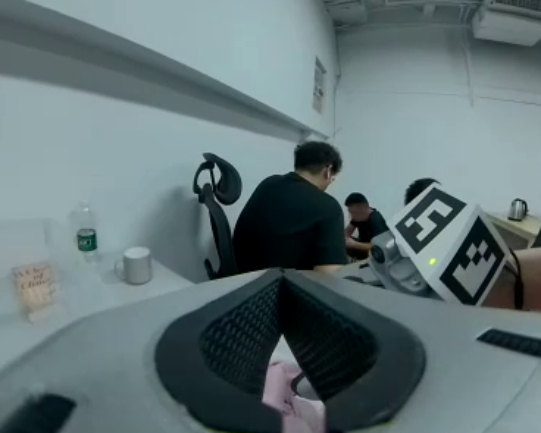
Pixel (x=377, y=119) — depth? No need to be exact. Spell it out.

two hundred forty-two centimetres

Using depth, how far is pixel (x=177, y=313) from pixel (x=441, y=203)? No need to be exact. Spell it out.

eighteen centimetres

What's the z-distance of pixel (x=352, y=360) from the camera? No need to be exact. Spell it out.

seven centimetres

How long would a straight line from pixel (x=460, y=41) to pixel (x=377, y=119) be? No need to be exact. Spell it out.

one hundred sixty-one centimetres

